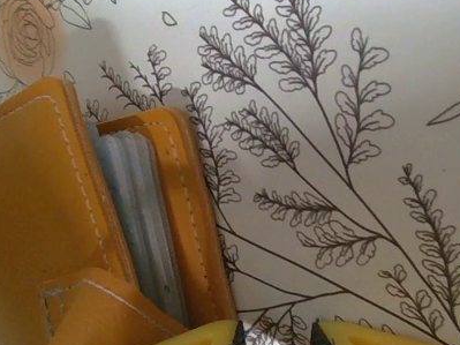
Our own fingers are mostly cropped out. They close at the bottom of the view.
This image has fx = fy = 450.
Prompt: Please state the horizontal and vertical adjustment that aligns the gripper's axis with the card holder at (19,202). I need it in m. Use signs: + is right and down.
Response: -0.058, -0.022

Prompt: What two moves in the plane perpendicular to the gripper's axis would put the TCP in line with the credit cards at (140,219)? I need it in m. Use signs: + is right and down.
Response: -0.030, -0.021

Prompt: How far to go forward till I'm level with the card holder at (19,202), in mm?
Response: 18

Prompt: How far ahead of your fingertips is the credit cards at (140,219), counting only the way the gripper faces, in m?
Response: 0.013

